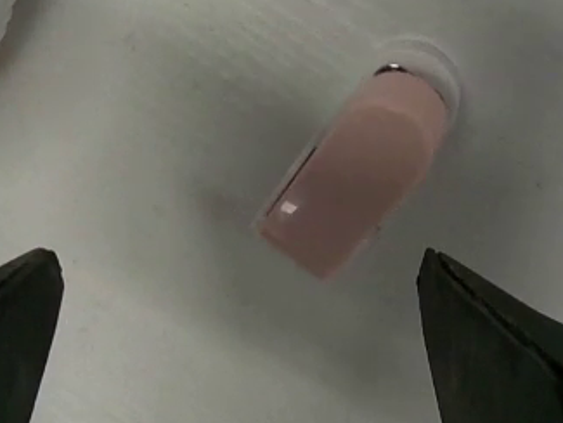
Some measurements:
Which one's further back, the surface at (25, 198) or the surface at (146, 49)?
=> That's the surface at (25, 198).
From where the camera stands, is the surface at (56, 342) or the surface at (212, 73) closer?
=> That's the surface at (212, 73).
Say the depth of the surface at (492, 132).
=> Looks like 6.9 in.
